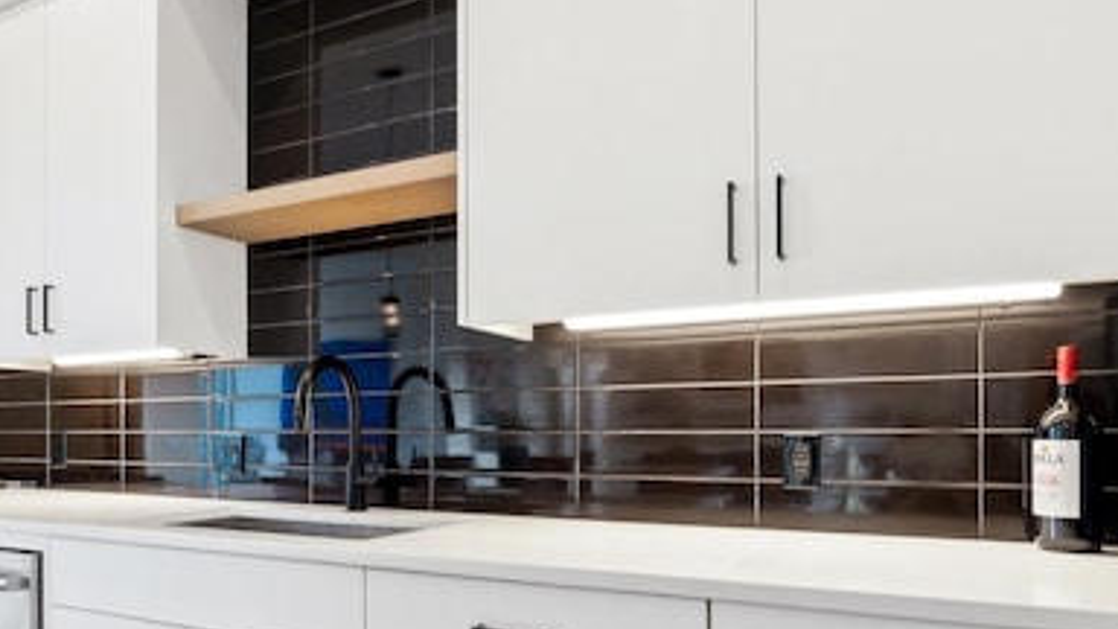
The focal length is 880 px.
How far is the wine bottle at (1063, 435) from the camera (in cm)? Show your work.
Edges: (1058, 345), (1065, 551)
True size ~ 33.4 cm
Size in pixels = sqrt((1065 - 1058)**2 + (551 - 345)**2) = 206 px
Distance from the camera = focal length * true size / size in pixels = 880 * 33.4 / 206 = 142.7 cm
